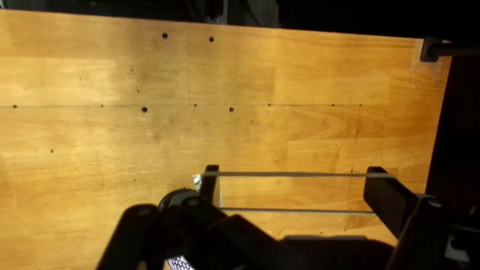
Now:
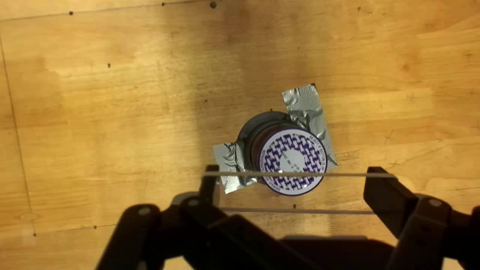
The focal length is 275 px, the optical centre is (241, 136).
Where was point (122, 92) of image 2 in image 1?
[63, 172]
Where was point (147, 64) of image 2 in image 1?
[87, 152]
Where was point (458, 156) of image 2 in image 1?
[302, 216]
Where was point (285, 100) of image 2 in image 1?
[195, 181]
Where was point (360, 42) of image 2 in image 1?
[250, 144]
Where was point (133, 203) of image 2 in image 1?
[72, 252]
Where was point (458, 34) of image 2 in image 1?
[311, 143]
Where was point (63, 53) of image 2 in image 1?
[8, 140]
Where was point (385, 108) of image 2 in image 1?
[262, 187]
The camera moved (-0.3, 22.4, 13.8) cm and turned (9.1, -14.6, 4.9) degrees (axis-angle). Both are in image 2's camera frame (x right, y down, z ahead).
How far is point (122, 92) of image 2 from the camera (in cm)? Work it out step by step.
Same point in image 1: (63, 172)
Lens distortion: small
Corrected for the turn = (63, 172) rotated by (-9.1, 14.6, -4.9) degrees = (151, 222)
Disparity in y = 222 - 92 = 130 px
Pixels from centre = 222 - 136 = 86 px
Depth = (focal length * move down - pixels from centre * move ahead) / disparity = (275 * 22.4 - 86 * 13.8) / 130 = (6160 - 1186.8) / 130 = 4973.2 / 130 = 38.3 cm
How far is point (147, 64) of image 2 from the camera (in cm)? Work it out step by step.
Same point in image 1: (87, 152)
Lens distortion: small
Corrected for the turn = (87, 152) rotated by (-9.1, 14.6, -4.9) degrees = (170, 202)
Disparity in y = 202 - 64 = 138 px
Pixels from centre = 202 - 136 = 66 px
Depth = (focal length * move down - pixels from centre * move ahead) / disparity = (275 * 22.4 - 66 * 13.8) / 138 = (6160 - 910.8) / 138 = 5249.2 / 138 = 38.0 cm
